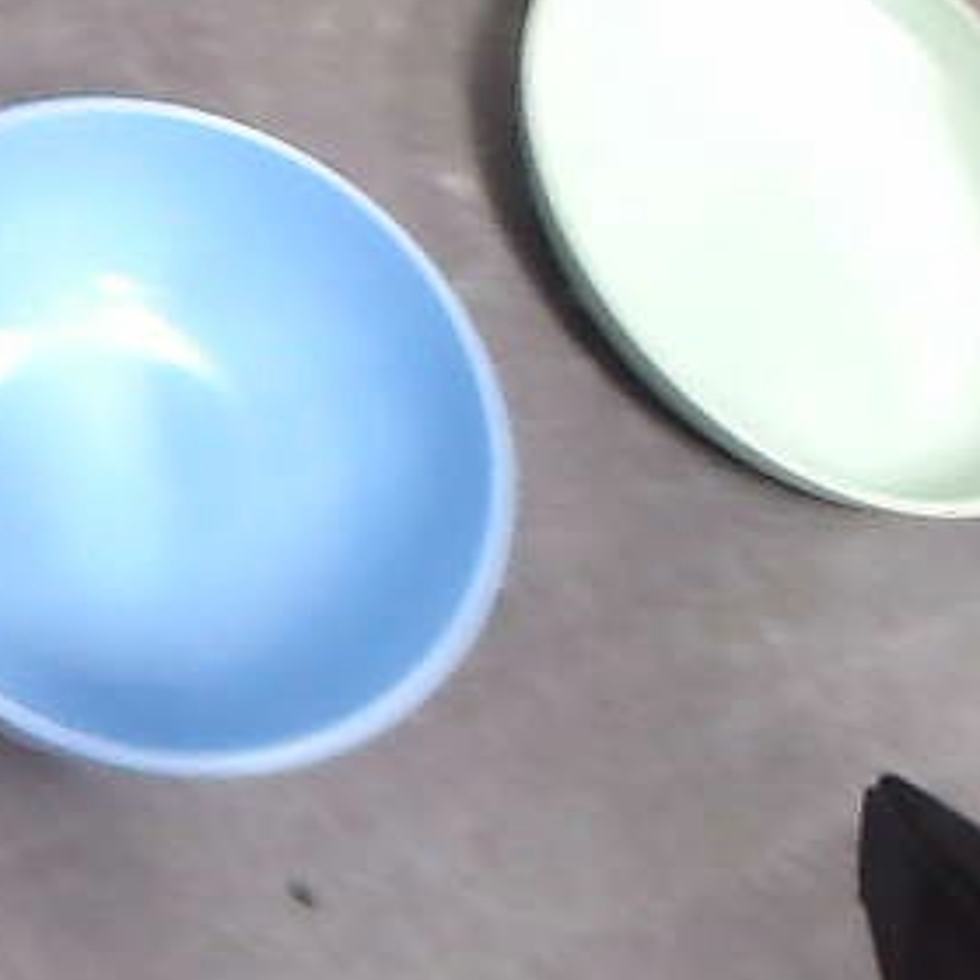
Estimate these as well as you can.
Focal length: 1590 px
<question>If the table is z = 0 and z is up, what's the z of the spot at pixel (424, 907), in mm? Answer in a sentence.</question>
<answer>The spot at pixel (424, 907) is 0 mm above the table.</answer>
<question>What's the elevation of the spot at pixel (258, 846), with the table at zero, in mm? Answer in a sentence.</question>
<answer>Relative to the table, the height of the spot at pixel (258, 846) is 0 mm.</answer>
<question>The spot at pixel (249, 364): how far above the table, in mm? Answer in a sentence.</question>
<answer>The spot at pixel (249, 364) is 16 mm above the table.</answer>
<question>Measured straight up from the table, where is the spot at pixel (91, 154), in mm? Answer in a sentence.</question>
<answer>The spot at pixel (91, 154) is 47 mm above the table.</answer>
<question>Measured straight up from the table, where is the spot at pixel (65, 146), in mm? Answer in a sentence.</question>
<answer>The spot at pixel (65, 146) is 49 mm above the table.</answer>
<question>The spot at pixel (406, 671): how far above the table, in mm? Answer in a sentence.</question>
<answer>Relative to the table, the height of the spot at pixel (406, 671) is 46 mm.</answer>
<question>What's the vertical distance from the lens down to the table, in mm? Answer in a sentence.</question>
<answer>The lens's height over the table is 314 mm.</answer>
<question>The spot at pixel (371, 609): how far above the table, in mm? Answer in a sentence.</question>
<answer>Relative to the table, the height of the spot at pixel (371, 609) is 31 mm.</answer>
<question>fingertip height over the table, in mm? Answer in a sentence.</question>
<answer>The tool tip's height over the table is 201 mm.</answer>
